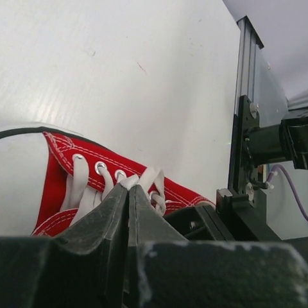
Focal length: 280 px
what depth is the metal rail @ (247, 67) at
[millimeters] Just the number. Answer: 575
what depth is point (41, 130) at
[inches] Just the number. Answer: 6.5
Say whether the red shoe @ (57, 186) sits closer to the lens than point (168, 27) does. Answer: Yes
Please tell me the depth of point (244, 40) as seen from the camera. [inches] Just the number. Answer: 23.4
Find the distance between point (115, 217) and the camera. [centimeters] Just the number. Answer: 9.5
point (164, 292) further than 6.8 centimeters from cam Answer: No
